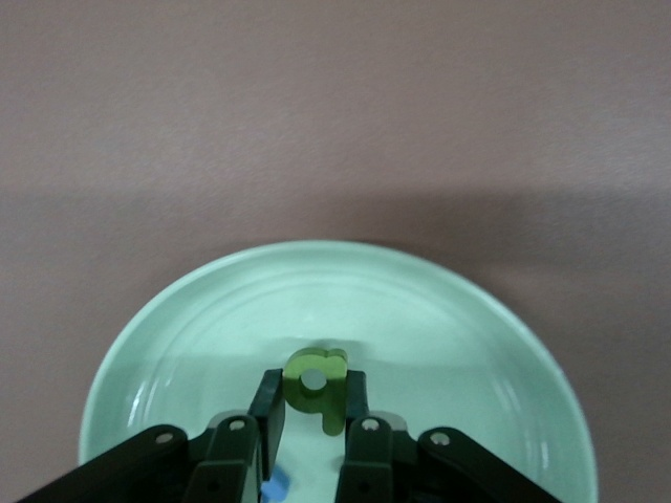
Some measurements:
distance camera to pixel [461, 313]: 6.1 inches
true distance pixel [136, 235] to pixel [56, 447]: 4.6 inches
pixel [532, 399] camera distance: 6.2 inches
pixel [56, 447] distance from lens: 7.7 inches
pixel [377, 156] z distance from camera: 6.4 inches
